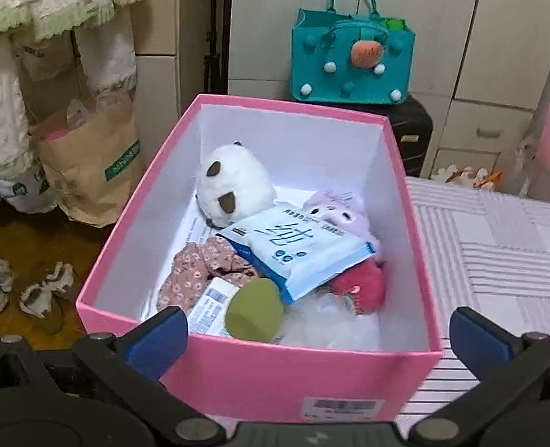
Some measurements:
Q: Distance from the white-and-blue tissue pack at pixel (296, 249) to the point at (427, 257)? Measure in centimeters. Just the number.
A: 17.6
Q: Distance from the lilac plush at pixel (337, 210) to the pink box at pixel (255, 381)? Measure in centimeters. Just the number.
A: 21.5
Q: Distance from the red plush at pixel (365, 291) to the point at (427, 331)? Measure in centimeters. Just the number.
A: 10.7
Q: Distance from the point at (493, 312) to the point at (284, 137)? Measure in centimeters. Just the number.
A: 28.8
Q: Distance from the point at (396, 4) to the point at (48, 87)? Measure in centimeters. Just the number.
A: 113.8
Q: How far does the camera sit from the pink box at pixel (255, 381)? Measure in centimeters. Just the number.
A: 22.7
